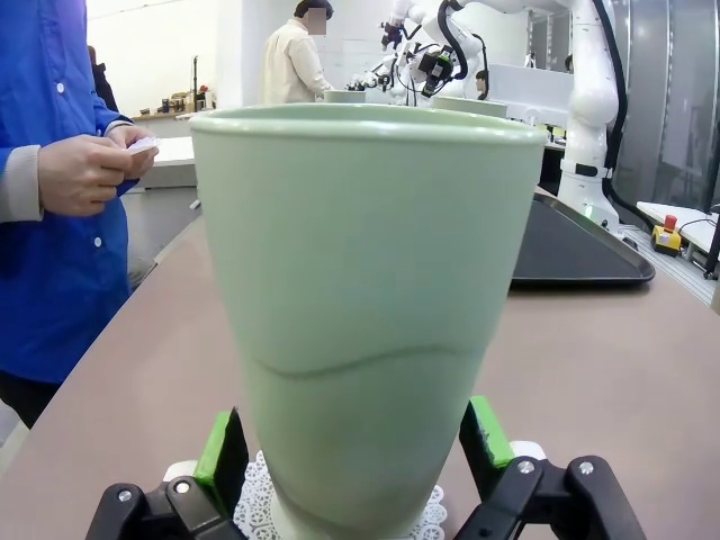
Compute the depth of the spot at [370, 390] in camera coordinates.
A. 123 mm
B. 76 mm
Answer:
B.
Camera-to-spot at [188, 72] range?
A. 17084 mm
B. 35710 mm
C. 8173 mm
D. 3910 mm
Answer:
D.
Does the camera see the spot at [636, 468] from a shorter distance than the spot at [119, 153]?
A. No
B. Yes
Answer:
B.
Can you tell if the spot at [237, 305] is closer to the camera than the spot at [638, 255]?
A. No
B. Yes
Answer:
B.
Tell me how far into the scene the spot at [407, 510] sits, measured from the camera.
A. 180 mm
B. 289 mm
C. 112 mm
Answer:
C.
